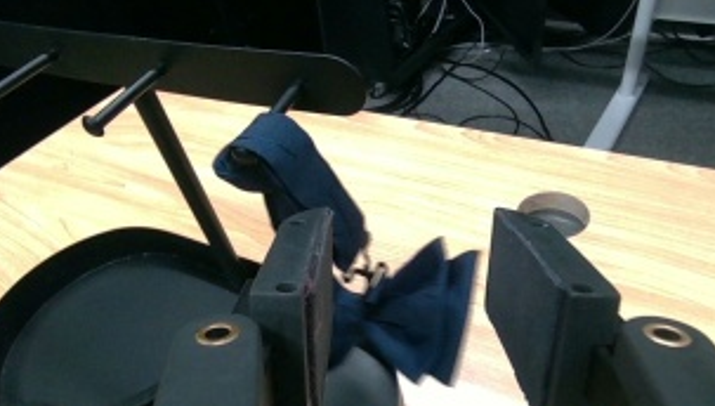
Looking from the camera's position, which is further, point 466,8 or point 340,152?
point 466,8

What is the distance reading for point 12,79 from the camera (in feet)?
0.738

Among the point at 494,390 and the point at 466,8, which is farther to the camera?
the point at 466,8

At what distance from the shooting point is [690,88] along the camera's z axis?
1532 millimetres

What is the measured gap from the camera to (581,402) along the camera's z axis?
3.00 inches

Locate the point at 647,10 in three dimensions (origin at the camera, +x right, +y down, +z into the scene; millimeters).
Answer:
(756, -499, 1340)

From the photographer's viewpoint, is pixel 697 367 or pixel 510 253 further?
pixel 510 253

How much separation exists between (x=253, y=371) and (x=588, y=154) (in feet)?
1.313

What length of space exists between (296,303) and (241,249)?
0.335 meters

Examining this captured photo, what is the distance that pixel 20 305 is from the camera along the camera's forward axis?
1.198 feet

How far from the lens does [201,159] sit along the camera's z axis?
19.83 inches

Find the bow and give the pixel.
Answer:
[414, 312]

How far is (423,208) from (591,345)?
0.319 meters

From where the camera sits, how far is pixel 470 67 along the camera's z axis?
183.7 centimetres

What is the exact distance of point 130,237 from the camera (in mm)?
393

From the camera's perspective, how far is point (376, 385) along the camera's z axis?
11.09 inches

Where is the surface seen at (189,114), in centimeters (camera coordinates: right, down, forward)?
(-18.5, -9.7, 57.7)

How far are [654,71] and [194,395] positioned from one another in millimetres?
1892
